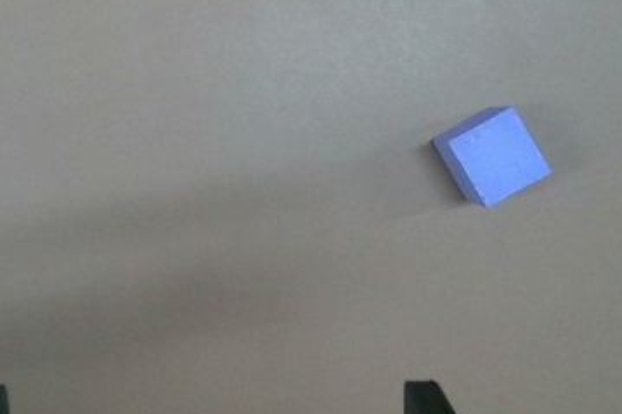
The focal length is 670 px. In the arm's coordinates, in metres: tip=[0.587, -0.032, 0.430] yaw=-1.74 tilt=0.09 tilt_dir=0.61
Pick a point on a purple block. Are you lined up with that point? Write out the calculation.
Purple block: at (489, 153)
Spot straight below the gripper: (268, 190)
Offset right in the image ≈ 0.177 m
Offset up in the image ≈ 0.034 m
Image right, in the arm's axes = (cos(yaw), sin(yaw)) = (cos(-1.74), sin(-1.74)) = (-0.168, -0.986)
Image up, in the arm's axes = (-sin(yaw), cos(yaw)) = (0.986, -0.168)
Move = offset right · image right + offset up · image up = 0.177 · (-0.168, -0.986) + 0.034 · (0.986, -0.168) = (0.004, -0.180) m
Target = tip + move = (0.587, -0.032) + (0.004, -0.180) = (0.591, -0.212) m
Length of the move = √(0.004² + (-0.180)²) = 0.180 m
Lined up (within 0.02 m)? 0.180 ≥ 0.02, so no
